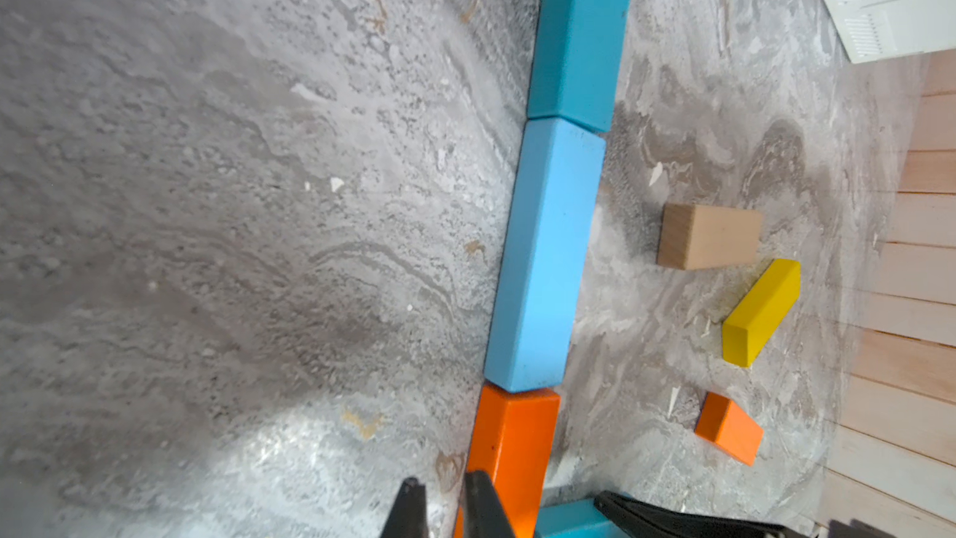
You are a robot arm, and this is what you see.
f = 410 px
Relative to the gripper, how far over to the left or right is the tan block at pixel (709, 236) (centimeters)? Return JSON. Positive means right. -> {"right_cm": 13.2}
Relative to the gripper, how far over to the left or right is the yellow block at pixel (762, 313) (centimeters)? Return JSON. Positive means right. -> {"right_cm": 20.8}
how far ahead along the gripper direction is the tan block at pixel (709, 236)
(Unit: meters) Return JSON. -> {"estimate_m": 0.125}
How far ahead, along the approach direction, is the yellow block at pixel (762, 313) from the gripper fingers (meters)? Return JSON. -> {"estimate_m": 0.163}
